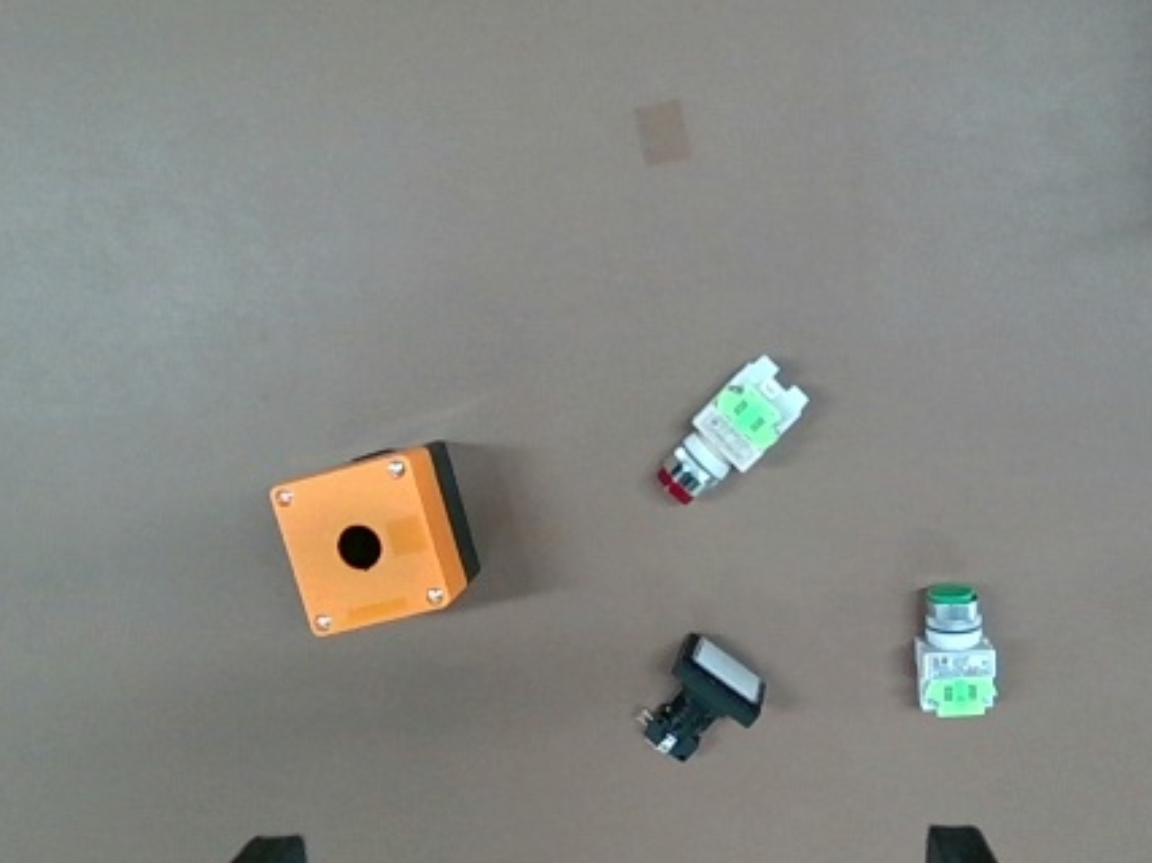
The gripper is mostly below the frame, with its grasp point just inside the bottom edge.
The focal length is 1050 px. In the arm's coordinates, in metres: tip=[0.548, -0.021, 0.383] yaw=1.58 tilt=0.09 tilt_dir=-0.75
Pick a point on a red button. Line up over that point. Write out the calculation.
Red button: at (729, 430)
Going straight down, the gripper lands at: (714, 473)
Gap right in the image: about 0.008 m
Gap up in the image: about 0.022 m
Image right, in the arm's axes = (cos(yaw), sin(yaw)) = (cos(1.58), sin(1.58)) = (-0.009, 1.000)
Image up, in the arm's axes = (-sin(yaw), cos(yaw)) = (-1.000, -0.009)
Move = gap right * image right + gap up * image up = 0.008 * (-0.009, 1.000) + 0.022 * (-1.000, -0.009) = (-0.022, 0.008) m
New position = tip + move = (0.548, -0.021) + (-0.022, 0.008) = (0.526, -0.013) m
Length of the move = sqrt((-0.022)^2 + 0.008^2) = 0.023 m
Lined up already (within 0.02 m)? 0.023 >= 0.02, so no
